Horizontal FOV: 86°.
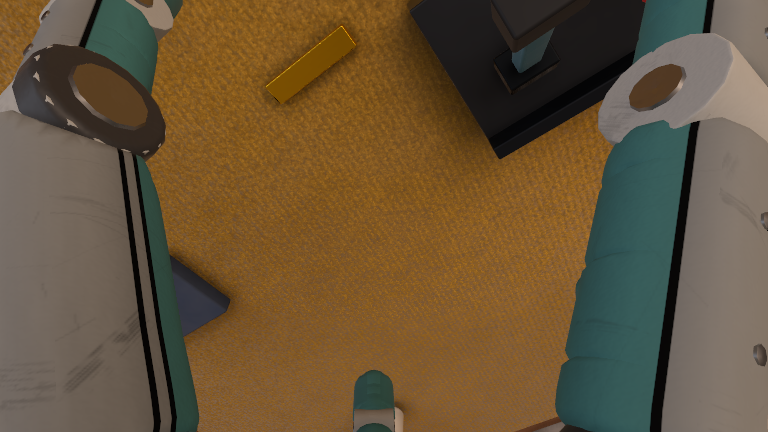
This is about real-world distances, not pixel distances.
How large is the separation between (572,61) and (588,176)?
168 millimetres

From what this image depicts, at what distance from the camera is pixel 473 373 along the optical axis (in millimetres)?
725

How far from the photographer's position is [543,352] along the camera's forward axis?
695 millimetres

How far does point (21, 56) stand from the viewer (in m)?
0.406

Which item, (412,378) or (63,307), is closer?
(63,307)

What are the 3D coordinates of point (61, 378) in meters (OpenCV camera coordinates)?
(-0.029, 0.015, 0.038)

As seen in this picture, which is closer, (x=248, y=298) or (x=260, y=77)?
(x=260, y=77)

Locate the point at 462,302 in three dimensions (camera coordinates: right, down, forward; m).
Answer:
(0.117, 0.129, 0.621)

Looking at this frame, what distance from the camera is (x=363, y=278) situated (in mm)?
588

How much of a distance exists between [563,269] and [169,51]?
550 mm

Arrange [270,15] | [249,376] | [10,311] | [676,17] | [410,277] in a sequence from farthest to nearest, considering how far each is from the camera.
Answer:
[249,376]
[410,277]
[270,15]
[676,17]
[10,311]

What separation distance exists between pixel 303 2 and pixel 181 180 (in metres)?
0.249

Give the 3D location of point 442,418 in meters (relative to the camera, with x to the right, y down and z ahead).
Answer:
(0.114, 0.393, 0.808)

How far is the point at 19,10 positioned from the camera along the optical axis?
1.256ft

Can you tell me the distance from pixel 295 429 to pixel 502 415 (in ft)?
1.330

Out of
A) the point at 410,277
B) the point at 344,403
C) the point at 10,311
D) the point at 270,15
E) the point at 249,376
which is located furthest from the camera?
the point at 344,403

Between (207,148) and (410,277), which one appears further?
(410,277)

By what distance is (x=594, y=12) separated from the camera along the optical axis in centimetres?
35.8

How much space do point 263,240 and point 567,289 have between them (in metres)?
0.438

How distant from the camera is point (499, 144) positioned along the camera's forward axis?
40.3 centimetres

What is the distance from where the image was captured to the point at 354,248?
0.556 metres

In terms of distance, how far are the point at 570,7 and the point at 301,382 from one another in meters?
0.701

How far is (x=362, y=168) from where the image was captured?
0.486m
